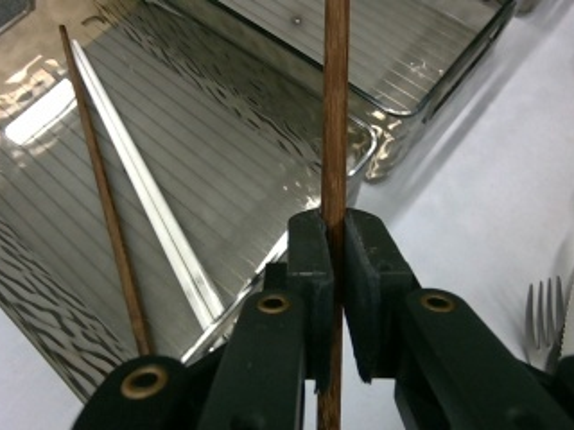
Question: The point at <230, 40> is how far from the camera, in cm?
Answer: Somewhere near 21.3 cm.

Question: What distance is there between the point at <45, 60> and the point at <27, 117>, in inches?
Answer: My estimate is 2.0 in.

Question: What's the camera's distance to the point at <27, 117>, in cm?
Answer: The camera is 27.4 cm from the point at <27, 117>.

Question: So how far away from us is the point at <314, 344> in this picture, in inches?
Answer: Its depth is about 2.9 in.

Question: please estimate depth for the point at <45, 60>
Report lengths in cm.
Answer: Roughly 29.1 cm.

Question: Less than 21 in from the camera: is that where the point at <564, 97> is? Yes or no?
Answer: yes

